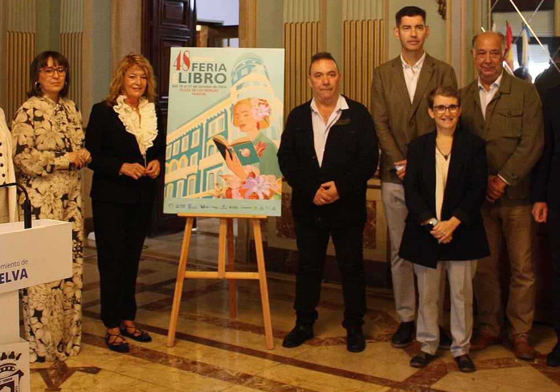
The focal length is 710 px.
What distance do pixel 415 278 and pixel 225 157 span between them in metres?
1.64

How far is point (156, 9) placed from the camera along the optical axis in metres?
7.19

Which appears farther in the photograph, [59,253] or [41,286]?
[41,286]

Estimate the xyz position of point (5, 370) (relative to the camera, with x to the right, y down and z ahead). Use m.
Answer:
(-0.81, 0.52, 2.13)

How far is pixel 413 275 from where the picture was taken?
412 cm

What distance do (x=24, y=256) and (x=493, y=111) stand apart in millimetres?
2659

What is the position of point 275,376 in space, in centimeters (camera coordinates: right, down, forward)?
(-2, 91, 363)

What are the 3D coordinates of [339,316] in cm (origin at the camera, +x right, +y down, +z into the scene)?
(39, 79, 471)

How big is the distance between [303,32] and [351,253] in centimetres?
249

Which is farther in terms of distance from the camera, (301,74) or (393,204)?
(301,74)

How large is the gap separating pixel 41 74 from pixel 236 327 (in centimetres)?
190

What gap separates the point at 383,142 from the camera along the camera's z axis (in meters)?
4.03

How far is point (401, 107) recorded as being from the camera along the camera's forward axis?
402cm

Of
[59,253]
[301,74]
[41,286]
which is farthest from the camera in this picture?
[301,74]

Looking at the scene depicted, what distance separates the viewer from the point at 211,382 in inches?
140

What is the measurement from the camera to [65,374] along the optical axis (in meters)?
3.67

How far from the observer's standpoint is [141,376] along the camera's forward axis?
365 centimetres

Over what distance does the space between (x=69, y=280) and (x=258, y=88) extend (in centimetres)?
152

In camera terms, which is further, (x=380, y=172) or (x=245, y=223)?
(x=245, y=223)

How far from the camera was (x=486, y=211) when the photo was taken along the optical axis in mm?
4009

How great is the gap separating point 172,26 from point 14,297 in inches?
218

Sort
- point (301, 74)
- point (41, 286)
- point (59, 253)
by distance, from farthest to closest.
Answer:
point (301, 74) > point (41, 286) > point (59, 253)

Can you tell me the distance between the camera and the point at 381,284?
5453 millimetres
